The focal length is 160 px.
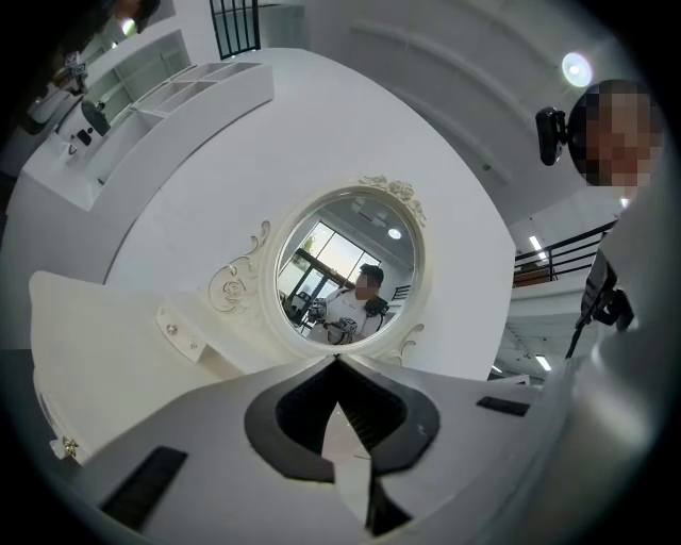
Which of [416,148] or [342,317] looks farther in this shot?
[416,148]

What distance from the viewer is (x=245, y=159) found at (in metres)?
0.53

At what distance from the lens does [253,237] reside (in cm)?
45.3

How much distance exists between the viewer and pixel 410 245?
566 mm

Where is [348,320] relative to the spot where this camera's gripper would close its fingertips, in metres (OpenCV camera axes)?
(0.017, 0.091, 0.373)

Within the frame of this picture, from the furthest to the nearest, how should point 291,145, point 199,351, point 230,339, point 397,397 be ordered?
point 291,145 > point 230,339 > point 199,351 > point 397,397

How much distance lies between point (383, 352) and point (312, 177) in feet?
2.13

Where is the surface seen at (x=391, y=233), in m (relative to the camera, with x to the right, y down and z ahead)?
(0.186, -0.150, 0.569)

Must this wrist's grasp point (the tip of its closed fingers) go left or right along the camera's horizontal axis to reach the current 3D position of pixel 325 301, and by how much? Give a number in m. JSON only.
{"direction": "left", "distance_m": 0.055}

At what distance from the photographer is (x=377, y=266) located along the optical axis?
0.54 m

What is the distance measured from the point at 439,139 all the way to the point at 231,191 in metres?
1.28

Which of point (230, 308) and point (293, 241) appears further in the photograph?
point (293, 241)

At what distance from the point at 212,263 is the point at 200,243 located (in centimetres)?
10.0

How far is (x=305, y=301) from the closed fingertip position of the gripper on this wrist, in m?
0.38

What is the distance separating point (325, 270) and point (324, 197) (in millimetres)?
249

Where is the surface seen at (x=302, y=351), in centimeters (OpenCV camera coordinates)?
(-10.4, 21.6, 41.3)

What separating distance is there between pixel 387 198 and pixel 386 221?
0.297 ft

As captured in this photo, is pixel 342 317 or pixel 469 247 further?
pixel 469 247

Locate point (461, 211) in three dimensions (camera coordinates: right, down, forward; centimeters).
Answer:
(59.3, -30.9, 65.1)

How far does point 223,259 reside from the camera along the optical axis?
0.43 m

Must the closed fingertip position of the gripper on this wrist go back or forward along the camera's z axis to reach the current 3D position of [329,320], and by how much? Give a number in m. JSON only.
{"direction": "forward", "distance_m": 0.365}

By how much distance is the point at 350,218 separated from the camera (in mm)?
555

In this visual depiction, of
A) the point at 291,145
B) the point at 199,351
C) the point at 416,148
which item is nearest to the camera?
the point at 199,351

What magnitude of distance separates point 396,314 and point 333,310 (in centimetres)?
20.6

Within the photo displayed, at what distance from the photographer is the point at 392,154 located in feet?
2.12

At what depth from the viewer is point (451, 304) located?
533 mm

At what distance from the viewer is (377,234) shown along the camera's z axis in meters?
0.56
